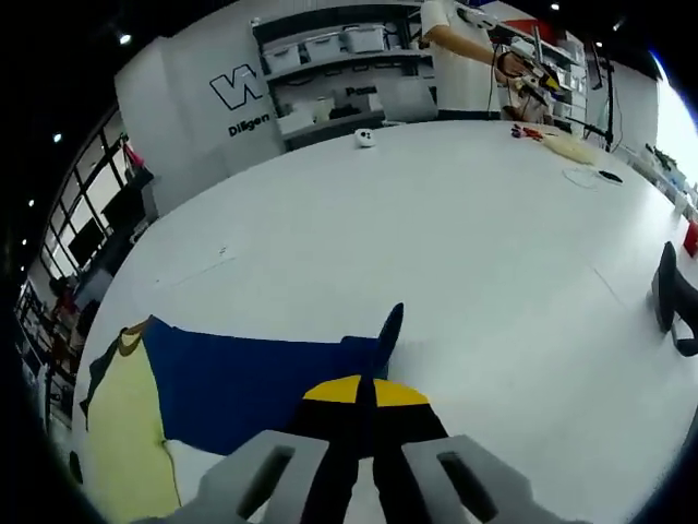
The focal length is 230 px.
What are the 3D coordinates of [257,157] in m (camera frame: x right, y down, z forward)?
(-1.117, -1.235, 2.049)

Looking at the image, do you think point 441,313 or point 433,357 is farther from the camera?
point 441,313

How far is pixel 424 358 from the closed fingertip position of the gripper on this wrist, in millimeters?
56

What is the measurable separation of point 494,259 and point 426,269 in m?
0.079

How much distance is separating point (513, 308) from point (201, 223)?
0.655 metres

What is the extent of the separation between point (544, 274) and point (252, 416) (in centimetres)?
31.1

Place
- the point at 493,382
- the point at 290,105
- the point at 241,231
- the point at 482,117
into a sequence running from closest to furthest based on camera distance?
the point at 493,382 → the point at 241,231 → the point at 482,117 → the point at 290,105

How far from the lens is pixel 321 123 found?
4.976 feet

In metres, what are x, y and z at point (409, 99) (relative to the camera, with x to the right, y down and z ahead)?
(0.377, -1.391, 1.431)

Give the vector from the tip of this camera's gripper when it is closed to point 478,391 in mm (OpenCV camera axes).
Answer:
(74, 31, 10)

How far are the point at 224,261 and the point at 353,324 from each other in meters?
0.255

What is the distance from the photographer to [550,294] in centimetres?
17.3

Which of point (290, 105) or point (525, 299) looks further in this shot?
point (290, 105)

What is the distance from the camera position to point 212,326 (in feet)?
0.755

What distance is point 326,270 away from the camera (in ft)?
0.849

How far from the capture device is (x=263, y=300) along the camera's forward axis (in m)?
0.244

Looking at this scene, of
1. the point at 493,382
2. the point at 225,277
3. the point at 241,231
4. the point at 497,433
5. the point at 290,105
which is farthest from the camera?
the point at 290,105

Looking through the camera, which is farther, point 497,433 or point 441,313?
point 441,313

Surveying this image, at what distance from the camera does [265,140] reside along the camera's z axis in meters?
1.960

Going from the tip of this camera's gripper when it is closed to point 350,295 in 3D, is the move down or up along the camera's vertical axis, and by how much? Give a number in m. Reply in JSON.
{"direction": "up", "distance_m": 0.034}

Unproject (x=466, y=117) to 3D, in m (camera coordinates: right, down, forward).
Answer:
(0.466, -0.701, 0.781)

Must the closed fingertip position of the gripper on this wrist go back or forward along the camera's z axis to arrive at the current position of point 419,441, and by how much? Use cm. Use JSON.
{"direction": "back", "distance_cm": 7.0}

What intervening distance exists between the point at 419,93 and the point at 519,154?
152.2cm

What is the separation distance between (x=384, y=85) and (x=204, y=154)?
192.3cm

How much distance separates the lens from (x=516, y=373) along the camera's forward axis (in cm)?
13.7

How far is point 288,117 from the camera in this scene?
144.7 cm

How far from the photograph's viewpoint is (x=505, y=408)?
121 millimetres
